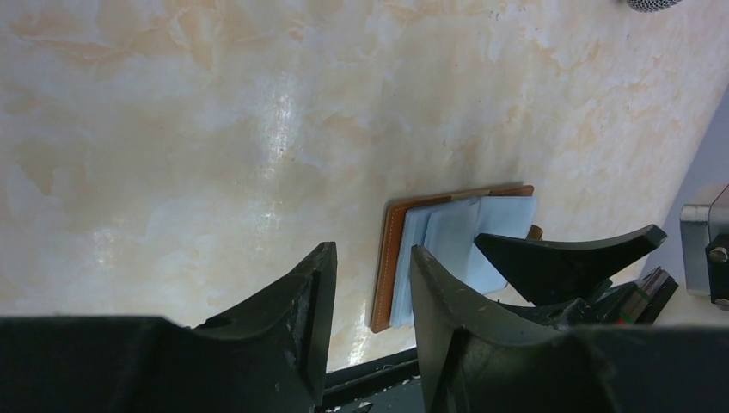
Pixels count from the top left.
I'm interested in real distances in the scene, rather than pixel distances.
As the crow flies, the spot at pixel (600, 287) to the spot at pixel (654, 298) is 6.5 centimeters.
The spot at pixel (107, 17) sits 13.4 centimeters from the camera.
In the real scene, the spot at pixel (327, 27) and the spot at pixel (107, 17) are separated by 9.1 centimeters, point to point.
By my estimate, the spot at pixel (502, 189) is 31.3 centimeters from the camera.
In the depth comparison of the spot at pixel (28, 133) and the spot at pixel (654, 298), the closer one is the spot at pixel (28, 133).
